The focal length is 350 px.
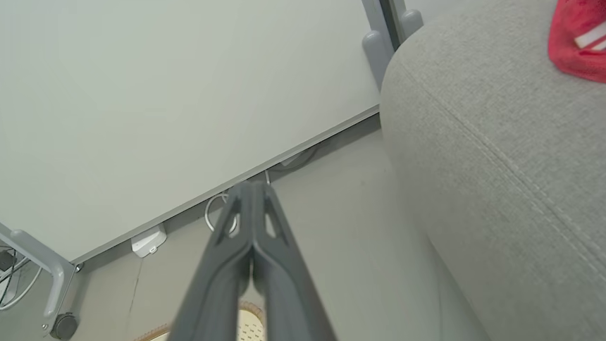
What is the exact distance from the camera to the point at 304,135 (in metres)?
0.799

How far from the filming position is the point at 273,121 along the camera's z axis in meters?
0.759

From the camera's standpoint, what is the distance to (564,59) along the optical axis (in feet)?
0.826

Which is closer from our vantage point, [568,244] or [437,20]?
[568,244]

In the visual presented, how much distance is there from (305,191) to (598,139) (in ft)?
2.049

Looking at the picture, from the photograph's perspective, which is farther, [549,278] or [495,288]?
[495,288]

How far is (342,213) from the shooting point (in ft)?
2.388

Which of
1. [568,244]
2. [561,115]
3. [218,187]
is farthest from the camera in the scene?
[218,187]

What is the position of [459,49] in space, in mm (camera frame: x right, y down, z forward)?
(143, -112, 340)

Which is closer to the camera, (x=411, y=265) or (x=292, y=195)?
(x=411, y=265)

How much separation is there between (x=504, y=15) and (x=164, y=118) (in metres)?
0.591

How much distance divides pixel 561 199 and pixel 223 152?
65.5 centimetres

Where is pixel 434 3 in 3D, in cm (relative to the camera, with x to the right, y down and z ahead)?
(24.6, -31.6, 69.0)

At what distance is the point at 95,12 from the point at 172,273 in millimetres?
581

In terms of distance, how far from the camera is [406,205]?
0.682 m

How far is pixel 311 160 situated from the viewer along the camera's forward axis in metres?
0.879

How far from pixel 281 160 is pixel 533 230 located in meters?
0.700

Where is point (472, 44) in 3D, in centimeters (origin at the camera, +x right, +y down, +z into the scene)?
(15.1, -11.3, 33.2)

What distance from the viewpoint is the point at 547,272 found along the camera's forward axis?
0.703 feet

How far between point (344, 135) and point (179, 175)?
421 millimetres

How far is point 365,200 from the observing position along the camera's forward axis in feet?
2.396

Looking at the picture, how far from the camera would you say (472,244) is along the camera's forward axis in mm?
292

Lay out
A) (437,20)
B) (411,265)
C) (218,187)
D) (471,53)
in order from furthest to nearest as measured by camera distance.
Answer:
1. (218,187)
2. (411,265)
3. (437,20)
4. (471,53)
